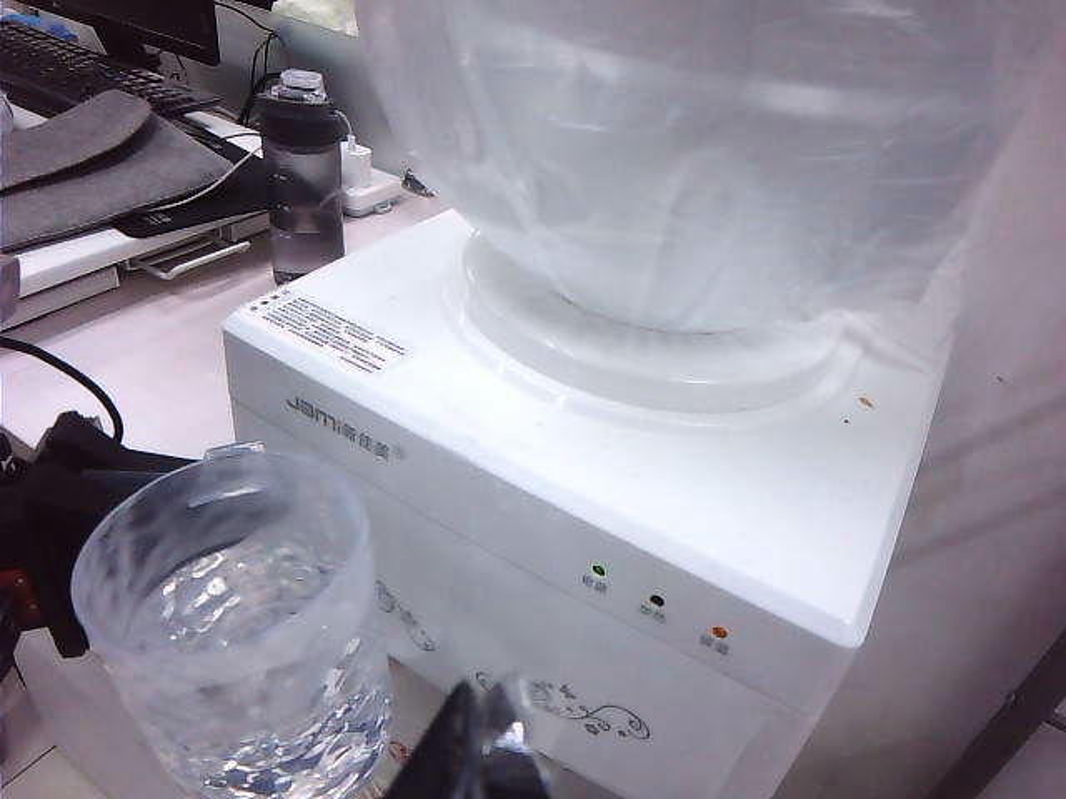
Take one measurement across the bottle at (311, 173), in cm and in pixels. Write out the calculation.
Physical size ≈ 6.5 cm
Endpoints: (268, 178), (341, 171)
Size in the image = sqrt((341 - 268)^2 + (178 - 171)^2) = 73 px
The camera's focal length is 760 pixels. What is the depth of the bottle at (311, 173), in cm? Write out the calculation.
Depth = focal length * physical size / size in the image = 760 * 6.5 / 73 = 67.7 cm
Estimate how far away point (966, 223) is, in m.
0.291
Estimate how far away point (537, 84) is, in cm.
23.5
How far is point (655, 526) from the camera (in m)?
0.270
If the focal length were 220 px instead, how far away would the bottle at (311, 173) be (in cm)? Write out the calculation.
Depth = focal length * physical size / size in the image = 220 * 6.5 / 73 = 19.6 cm
